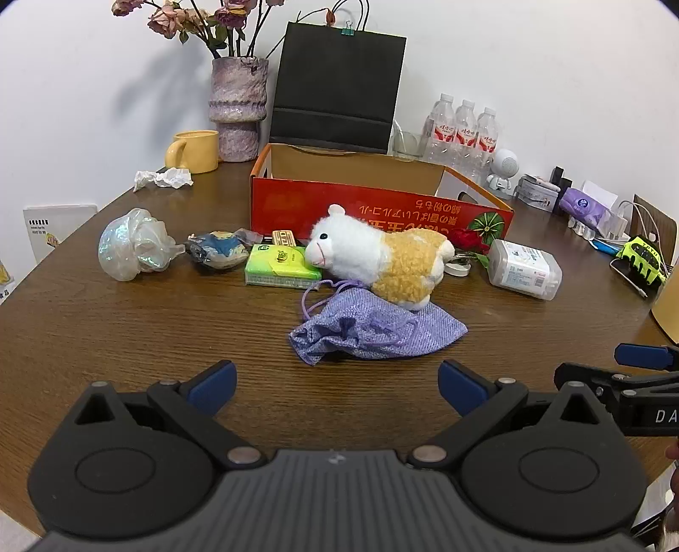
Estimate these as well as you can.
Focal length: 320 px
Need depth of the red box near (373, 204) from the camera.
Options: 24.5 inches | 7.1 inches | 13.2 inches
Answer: 13.2 inches
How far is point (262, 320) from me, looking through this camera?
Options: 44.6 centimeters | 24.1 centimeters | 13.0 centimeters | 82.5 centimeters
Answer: 24.1 centimeters
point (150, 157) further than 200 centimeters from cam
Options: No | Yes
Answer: No
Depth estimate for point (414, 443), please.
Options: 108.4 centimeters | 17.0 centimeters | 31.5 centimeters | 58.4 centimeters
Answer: 17.0 centimeters
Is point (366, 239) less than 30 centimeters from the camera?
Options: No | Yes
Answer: Yes
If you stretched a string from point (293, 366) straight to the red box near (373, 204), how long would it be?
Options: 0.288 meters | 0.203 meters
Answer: 0.203 meters
